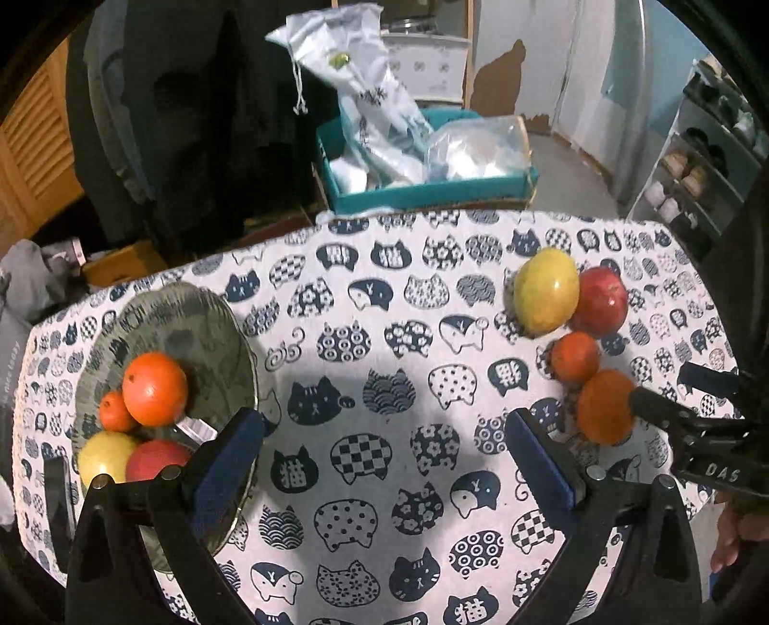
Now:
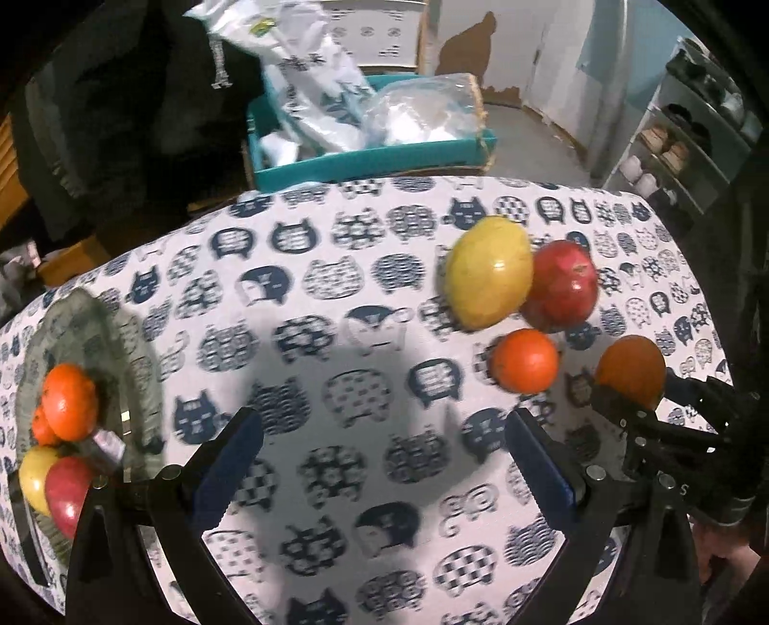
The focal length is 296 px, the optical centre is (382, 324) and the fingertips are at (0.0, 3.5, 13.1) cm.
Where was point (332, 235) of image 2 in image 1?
[422, 256]
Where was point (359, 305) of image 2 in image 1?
[449, 314]
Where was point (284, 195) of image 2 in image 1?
[378, 220]
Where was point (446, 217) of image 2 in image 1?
[509, 246]
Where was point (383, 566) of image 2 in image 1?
[472, 526]
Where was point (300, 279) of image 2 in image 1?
[400, 290]
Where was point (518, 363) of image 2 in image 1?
[571, 360]
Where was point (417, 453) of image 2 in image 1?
[497, 431]
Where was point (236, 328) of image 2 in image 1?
[351, 327]
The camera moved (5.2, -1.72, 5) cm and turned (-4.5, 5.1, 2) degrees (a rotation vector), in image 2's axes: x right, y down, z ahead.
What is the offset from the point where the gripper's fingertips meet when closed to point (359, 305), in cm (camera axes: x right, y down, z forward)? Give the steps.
Same point in image 1: (449, 314)
Lens distortion: small
With the camera's turn undone = (449, 314) rotated by (4.5, -5.1, -2) degrees = (421, 289)
Disparity in x = 421 - 359 = 62 px
Pixels from centre = 421 - 382 = 39 px
Depth = (focal length × move right - pixels from centre × move ahead) / disparity = (296 × 5.2 - 39 × 5) / 62 = (1539.2 - 195) / 62 = 1344.2 / 62 = 21.7 cm
Right of the camera = (x - centre x) × depth / focal length = (359 - 382) × 21.7 / 296 = -1.7 cm
Down from the camera = (y - centre y) × depth / focal length = (305 - 324) × 21.7 / 296 = -1.4 cm
From the fingertips = (right, down, depth) - fingertips = (-1.7, -1.4, 21.7) - (0.0, 3.5, 13.1) = (-1.7, -4.9, 8.6) cm
Between the fingers? no
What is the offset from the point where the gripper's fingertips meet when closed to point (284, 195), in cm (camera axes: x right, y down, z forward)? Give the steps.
Same point in image 1: (378, 220)
Lens distortion: too large to triangulate
Depth ≈ 22.9 cm
Right of the camera ≈ -8.5 cm
Down from the camera ≈ -11.2 cm
From the fingertips = (right, down, depth) - fingertips = (-8.5, -11.2, 22.9) - (0.0, 3.5, 13.1) = (-8.5, -14.7, 9.8) cm
Between the fingers? no
